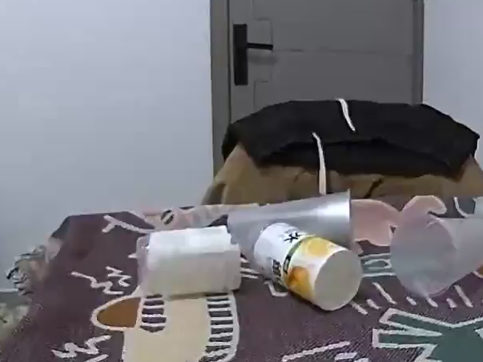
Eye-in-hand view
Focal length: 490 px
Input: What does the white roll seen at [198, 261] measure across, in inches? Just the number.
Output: 2.7
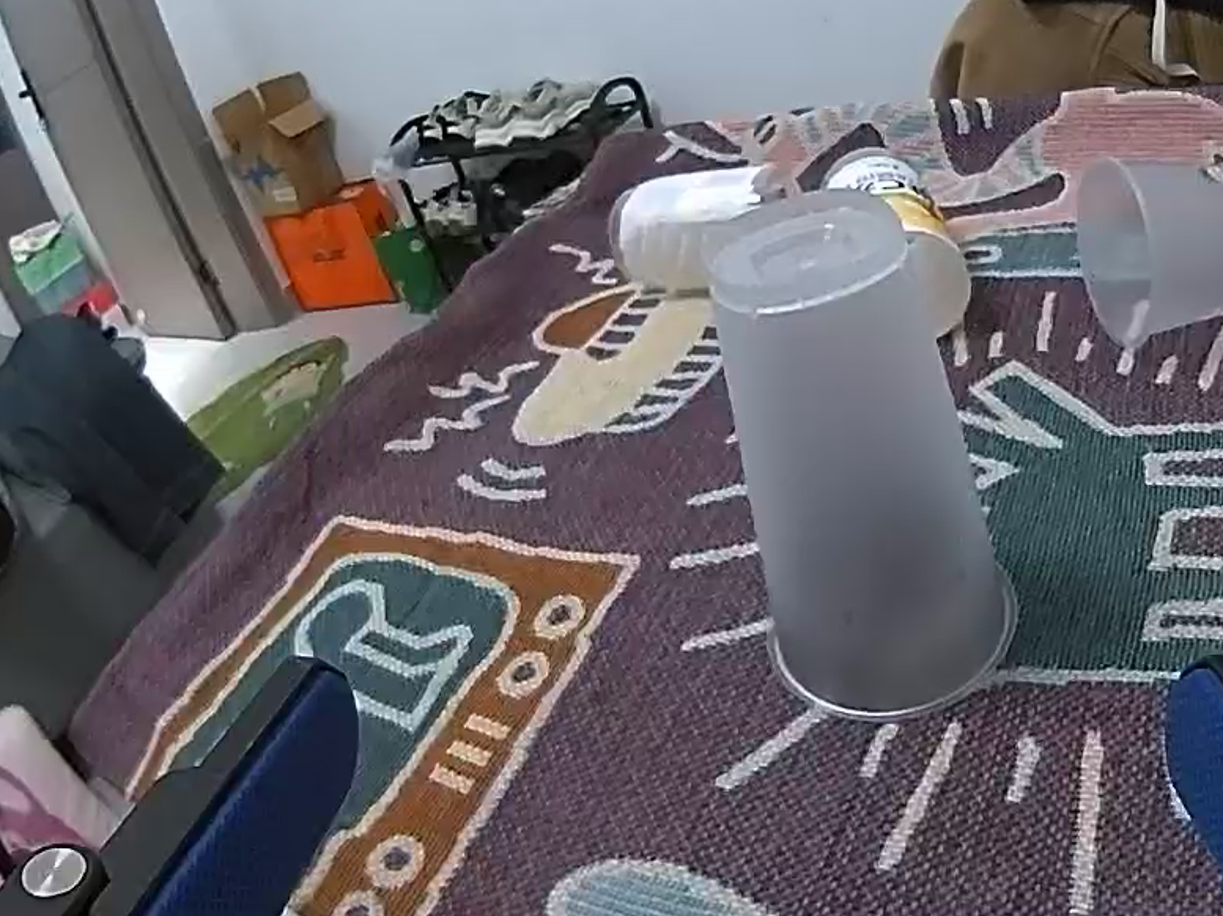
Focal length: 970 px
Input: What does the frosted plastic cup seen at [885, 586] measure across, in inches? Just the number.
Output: 2.4
